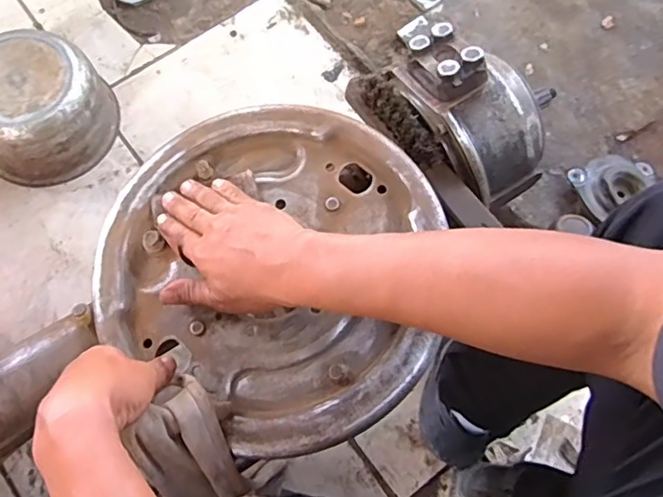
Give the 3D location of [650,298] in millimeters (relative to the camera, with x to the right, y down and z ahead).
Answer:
(155, 24, 285)

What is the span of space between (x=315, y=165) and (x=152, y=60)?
1.986 feet

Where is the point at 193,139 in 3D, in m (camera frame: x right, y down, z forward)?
(-0.128, -0.101, 0.510)

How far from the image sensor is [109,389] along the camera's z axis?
34.4cm

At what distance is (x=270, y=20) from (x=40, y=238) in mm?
548

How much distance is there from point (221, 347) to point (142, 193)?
0.16 m

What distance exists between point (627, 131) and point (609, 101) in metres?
0.06

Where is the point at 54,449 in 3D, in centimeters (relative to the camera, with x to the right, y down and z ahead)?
(-16.0, 11.6, 30.9)

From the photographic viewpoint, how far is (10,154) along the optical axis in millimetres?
785

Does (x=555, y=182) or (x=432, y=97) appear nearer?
(x=432, y=97)

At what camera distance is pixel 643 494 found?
427mm

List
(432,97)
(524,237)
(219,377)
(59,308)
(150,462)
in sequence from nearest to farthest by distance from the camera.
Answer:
(524,237), (150,462), (219,377), (432,97), (59,308)

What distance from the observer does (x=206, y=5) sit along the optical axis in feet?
3.28

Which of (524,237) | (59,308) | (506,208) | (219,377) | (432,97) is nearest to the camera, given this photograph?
(524,237)

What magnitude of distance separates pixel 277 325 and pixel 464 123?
0.823 ft

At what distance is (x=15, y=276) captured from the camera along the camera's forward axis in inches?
31.71

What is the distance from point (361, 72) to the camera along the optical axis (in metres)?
0.98

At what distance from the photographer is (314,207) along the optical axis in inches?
19.19

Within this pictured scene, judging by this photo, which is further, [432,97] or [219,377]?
[432,97]

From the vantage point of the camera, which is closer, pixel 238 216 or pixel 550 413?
pixel 238 216

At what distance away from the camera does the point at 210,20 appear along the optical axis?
0.99 metres

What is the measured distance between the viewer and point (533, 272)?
316mm

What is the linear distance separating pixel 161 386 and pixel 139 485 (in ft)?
0.38
